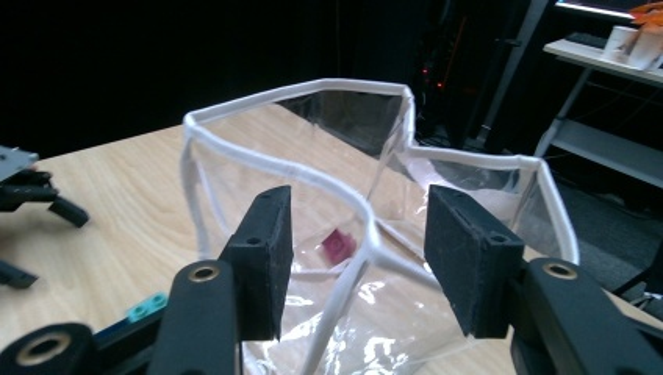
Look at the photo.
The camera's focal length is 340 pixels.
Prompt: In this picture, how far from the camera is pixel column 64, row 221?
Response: It's roughly 41.6 centimetres from the lens.

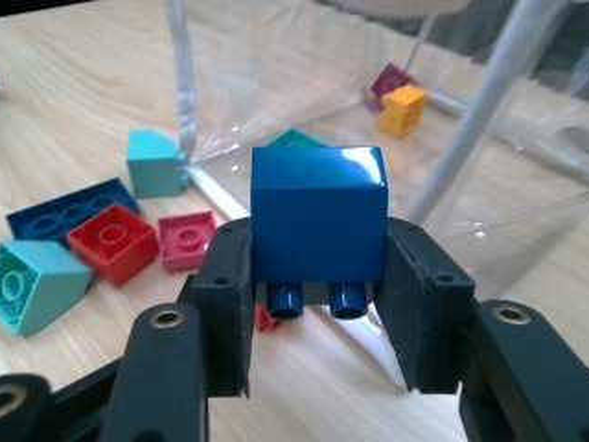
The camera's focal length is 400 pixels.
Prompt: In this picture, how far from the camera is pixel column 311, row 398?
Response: It's roughly 17.4 centimetres from the lens.

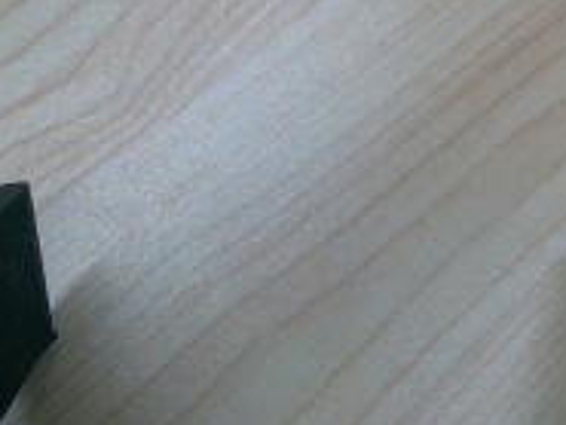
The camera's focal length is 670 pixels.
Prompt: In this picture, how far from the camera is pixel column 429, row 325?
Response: It's roughly 9.6 centimetres from the lens.

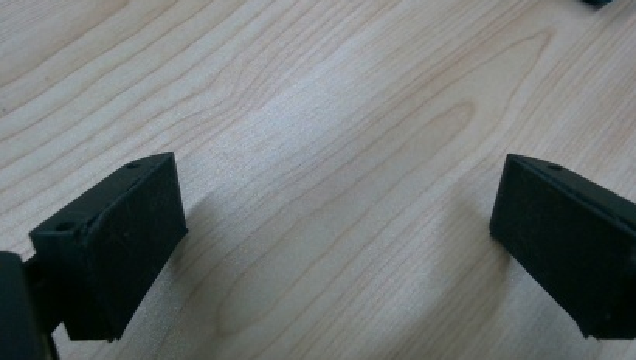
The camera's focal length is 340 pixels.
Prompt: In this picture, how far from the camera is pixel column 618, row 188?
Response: It's roughly 10.2 centimetres from the lens.

